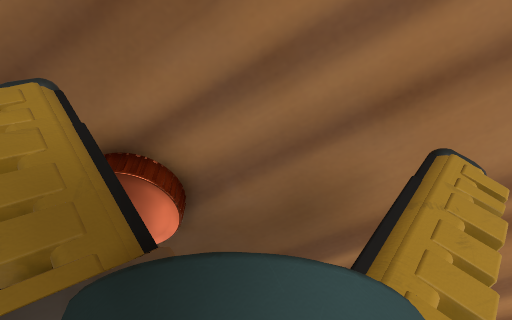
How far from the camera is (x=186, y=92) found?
0.502 ft

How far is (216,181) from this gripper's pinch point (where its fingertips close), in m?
0.073

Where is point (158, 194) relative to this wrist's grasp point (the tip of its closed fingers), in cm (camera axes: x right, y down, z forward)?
(-4.6, 1.9, 5.4)

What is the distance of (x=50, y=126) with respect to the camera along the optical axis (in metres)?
0.083

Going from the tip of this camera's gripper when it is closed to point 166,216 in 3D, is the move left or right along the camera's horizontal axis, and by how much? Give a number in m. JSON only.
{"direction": "left", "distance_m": 0.044}

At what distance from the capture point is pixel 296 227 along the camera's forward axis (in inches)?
8.31

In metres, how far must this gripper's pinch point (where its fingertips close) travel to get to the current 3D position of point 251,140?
0.052

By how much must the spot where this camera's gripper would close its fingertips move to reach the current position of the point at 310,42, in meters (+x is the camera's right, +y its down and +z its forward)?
(0.024, -0.044, 0.020)

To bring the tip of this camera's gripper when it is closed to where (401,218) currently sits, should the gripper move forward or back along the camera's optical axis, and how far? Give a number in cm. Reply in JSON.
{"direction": "back", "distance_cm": 3.2}

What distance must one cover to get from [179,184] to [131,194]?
2.5cm

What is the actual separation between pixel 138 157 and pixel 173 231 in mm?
45

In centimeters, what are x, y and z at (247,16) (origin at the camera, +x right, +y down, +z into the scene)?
(-0.3, -5.4, 13.2)

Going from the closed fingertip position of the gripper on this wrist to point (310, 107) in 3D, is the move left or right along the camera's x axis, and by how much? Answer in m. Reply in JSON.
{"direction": "right", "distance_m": 0.027}

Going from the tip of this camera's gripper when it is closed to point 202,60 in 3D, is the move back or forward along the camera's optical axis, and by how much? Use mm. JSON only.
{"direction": "forward", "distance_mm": 25}

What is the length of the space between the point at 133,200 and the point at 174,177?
2.3cm

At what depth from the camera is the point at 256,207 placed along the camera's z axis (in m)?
0.200

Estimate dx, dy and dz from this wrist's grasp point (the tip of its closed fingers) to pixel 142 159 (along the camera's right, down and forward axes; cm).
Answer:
(-5.4, 0.2, 5.6)

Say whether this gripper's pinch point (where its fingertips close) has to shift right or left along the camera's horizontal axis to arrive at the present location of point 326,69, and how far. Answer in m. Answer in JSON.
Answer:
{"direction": "right", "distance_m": 0.031}

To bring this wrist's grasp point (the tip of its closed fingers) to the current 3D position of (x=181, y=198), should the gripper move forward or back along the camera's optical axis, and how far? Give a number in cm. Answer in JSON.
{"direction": "forward", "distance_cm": 6.6}

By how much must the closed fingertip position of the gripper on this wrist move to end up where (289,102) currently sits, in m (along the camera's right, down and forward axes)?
(0.017, -0.023, 0.038)
